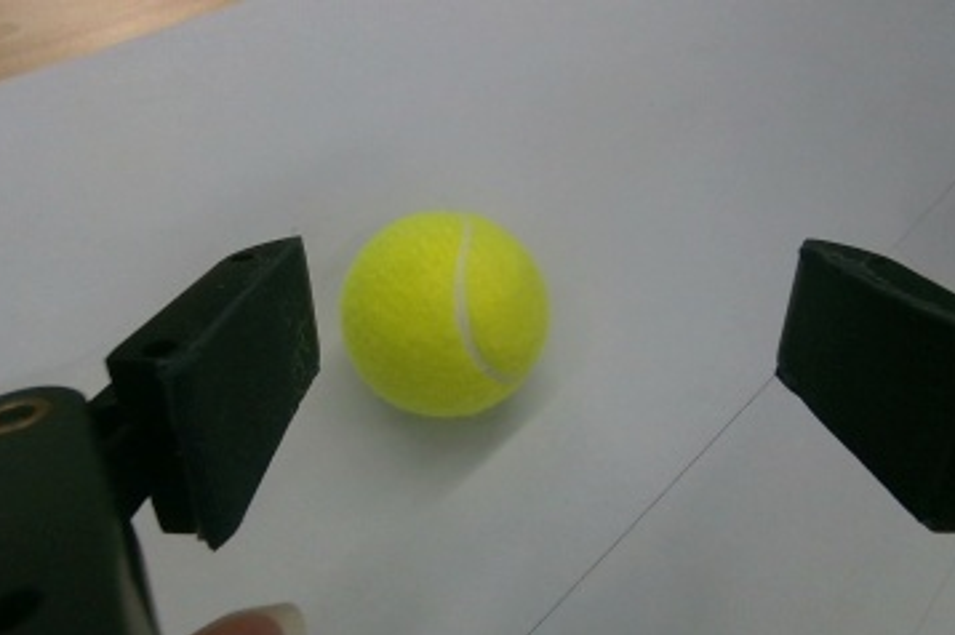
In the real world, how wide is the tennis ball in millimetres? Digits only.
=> 62
